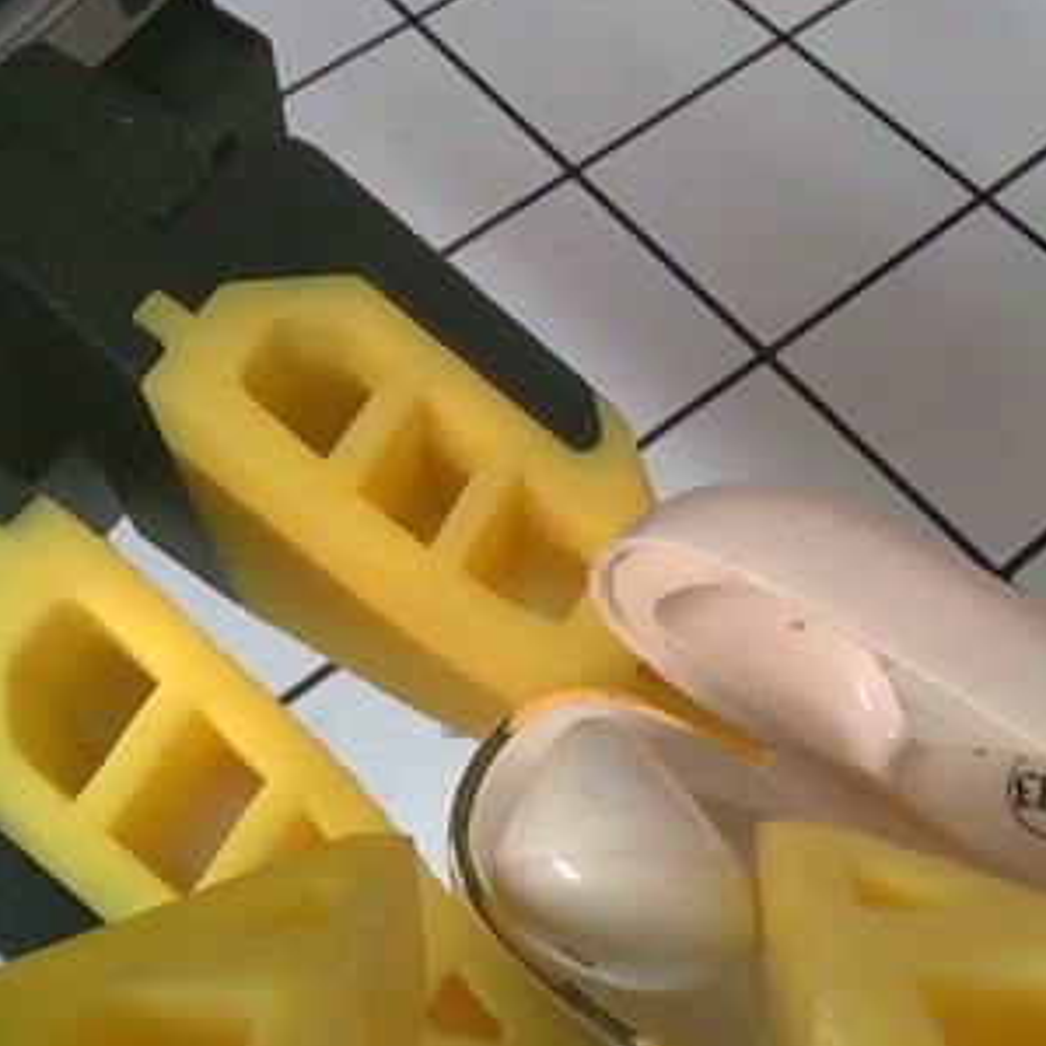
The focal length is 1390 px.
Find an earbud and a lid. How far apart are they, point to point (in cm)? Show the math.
Earbud: pixel (617, 879), depth ~ 9.2 cm
Lid: pixel (890, 669), depth ~ 9.5 cm
Difference in the image plane ~ 2.3 cm
Depth difference = 9.5 - 9.2 = 0.3 cm
Total distance = sqrt(difference in the image plane**2 + depth difference**2) = sqrt(2.3**2 + 0.3**2) = 2.3 cm
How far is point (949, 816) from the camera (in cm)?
10.4
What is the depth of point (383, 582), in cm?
11.2
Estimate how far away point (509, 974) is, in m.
0.11
